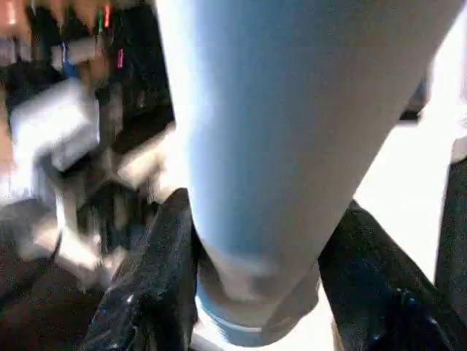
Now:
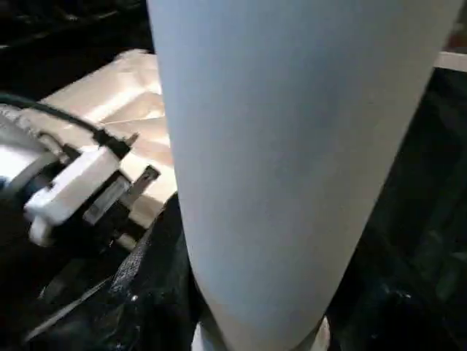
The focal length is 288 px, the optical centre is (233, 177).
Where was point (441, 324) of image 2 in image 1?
on the gripper
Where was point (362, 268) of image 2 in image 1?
on the gripper
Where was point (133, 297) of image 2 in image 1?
on the gripper
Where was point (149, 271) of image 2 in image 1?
on the gripper
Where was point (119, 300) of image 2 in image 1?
on the gripper
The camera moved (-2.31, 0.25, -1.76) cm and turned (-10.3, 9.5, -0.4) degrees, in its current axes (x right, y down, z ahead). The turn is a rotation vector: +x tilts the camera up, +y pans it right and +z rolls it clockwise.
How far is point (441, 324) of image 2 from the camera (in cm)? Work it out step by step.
In image 1: it moves with the camera, so can't triangulate
Depth by eye: about 5.6 cm
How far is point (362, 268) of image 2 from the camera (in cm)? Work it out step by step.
In image 1: it moves with the camera, so can't triangulate
Depth by eye: about 6.9 cm
